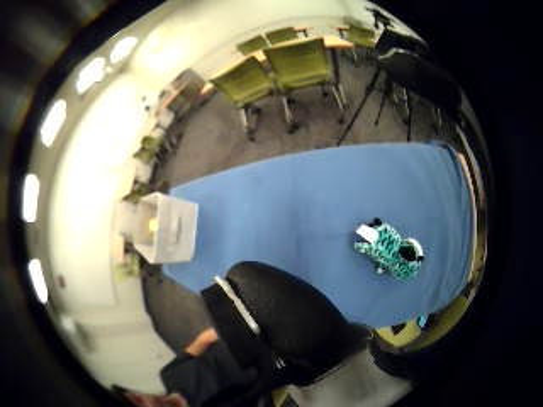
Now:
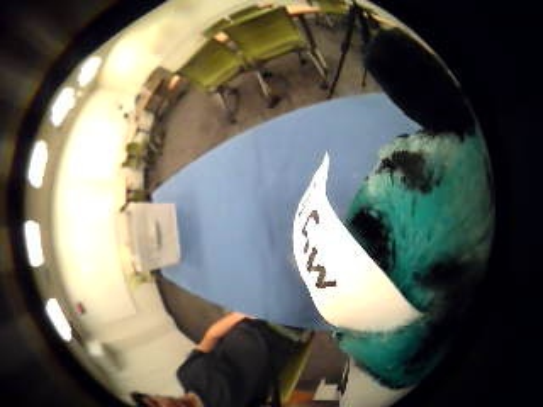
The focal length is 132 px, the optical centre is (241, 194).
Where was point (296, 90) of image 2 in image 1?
[314, 120]
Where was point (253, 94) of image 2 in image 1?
[275, 117]
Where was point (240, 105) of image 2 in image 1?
[260, 125]
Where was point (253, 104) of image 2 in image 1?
[274, 126]
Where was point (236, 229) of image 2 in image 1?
[263, 234]
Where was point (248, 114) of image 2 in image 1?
[267, 135]
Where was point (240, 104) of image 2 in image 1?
[260, 124]
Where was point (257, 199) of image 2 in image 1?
[285, 211]
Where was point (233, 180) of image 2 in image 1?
[266, 193]
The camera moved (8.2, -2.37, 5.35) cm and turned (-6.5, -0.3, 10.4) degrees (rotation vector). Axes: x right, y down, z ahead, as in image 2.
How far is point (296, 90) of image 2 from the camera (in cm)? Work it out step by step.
Same point in image 1: (314, 120)
Lens distortion: too large to triangulate
Depth by eye: about 87.2 cm
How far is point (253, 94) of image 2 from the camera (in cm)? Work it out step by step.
Same point in image 1: (275, 117)
Lens distortion: too large to triangulate
Depth by eye: about 112.0 cm
